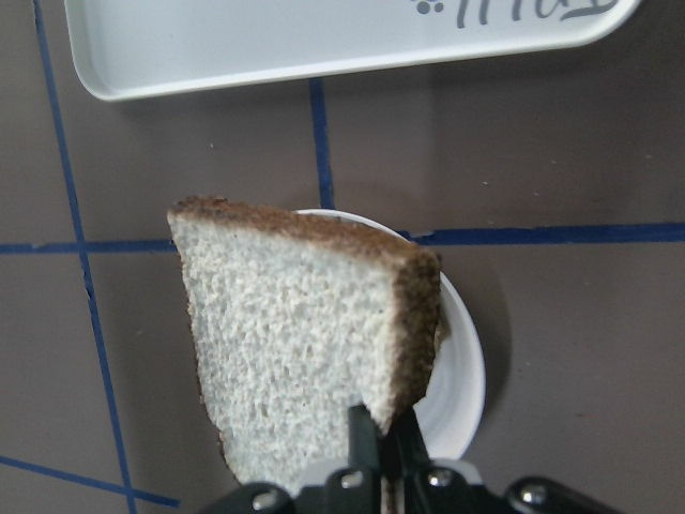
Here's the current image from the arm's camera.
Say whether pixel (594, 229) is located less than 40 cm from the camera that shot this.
Yes.

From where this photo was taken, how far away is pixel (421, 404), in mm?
331

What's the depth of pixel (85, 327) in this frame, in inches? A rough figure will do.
18

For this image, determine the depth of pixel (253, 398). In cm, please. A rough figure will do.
19

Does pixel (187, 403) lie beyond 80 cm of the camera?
No.

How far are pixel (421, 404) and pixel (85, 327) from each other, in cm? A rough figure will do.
32

